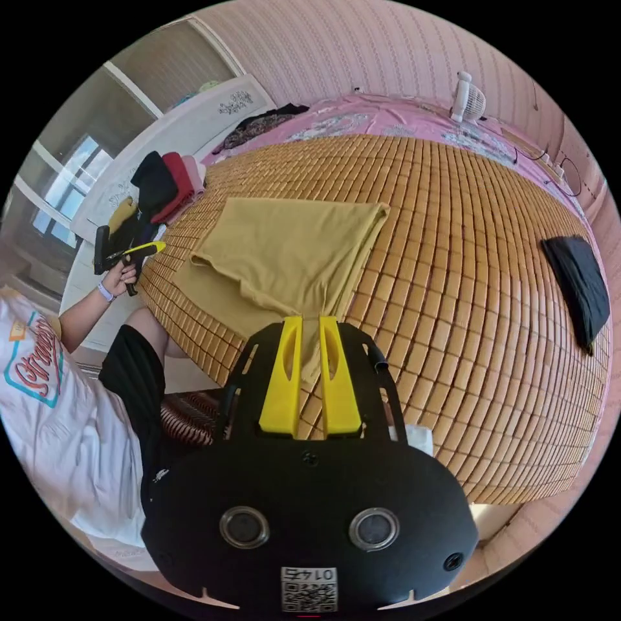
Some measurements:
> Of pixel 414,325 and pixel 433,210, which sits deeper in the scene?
pixel 433,210
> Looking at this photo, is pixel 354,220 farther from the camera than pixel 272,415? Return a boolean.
true
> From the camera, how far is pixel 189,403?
~16.7 inches
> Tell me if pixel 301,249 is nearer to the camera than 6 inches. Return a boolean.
false
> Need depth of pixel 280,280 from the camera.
~12.5 inches
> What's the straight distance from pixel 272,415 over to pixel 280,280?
~11.0 inches
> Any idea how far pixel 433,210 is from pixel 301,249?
~10.8 inches
